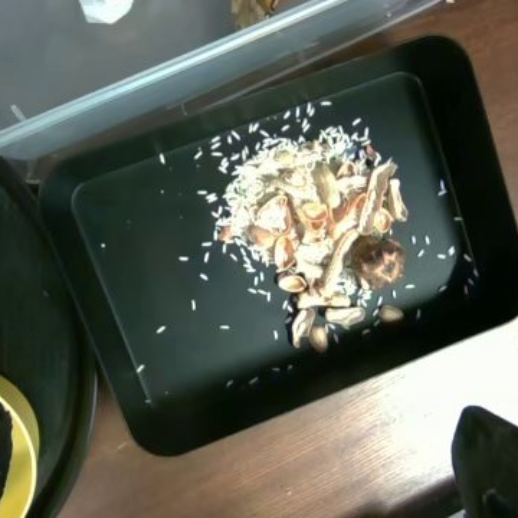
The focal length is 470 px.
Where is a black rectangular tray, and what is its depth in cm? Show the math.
Position in the image: (222, 379)
Edges: (84, 321), (500, 172)
Size in pixels = √((500 - 84)² + (321 - 172)²) = 442 px
True size ≈ 27.5 cm
Distance from the camera = focal length · true size / size in pixels = 470 · 27.5 / 442 = 29.2 cm
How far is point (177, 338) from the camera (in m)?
0.32
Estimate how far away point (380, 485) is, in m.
0.34
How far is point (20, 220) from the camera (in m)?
0.30
